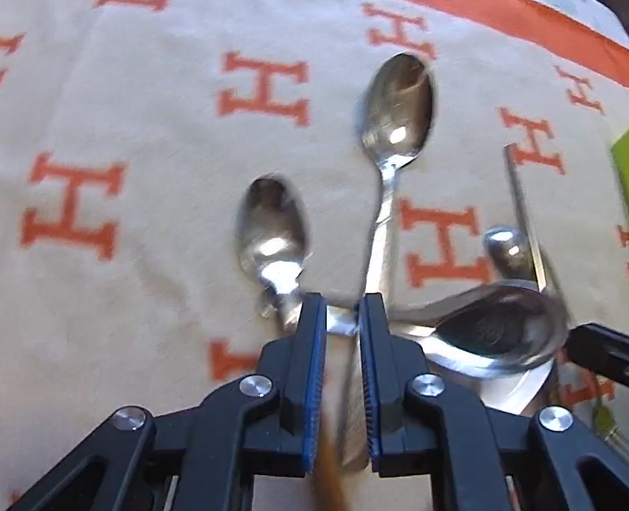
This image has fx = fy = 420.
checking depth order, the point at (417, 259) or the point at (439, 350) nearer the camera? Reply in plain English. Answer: Out of the point at (417, 259) and the point at (439, 350), closest to the camera is the point at (439, 350).
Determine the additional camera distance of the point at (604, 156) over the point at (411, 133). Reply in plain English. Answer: Along the optical axis, the point at (604, 156) is offset behind the point at (411, 133) by 6.2 centimeters.
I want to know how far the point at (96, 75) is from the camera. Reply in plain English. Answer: From where the picture was taken, the point at (96, 75) is about 17.9 centimeters away.
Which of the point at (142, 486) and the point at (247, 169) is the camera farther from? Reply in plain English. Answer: Checking the point at (142, 486) against the point at (247, 169), the farther from the camera turns out to be the point at (247, 169).
